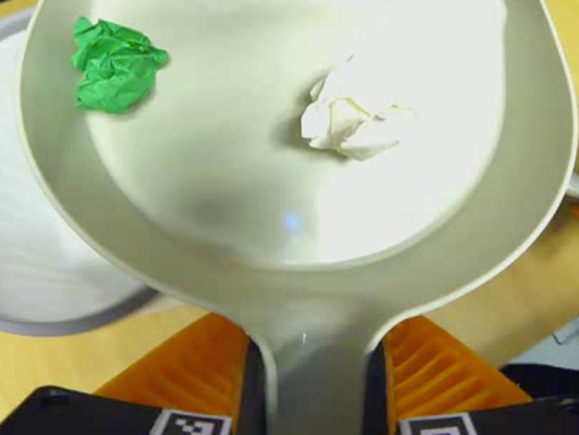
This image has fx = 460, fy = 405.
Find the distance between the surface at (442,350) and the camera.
Its depth is about 110 millimeters.
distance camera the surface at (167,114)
About 158 millimeters from the camera.
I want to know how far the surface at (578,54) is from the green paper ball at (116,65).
About 582 millimeters, straight-line.
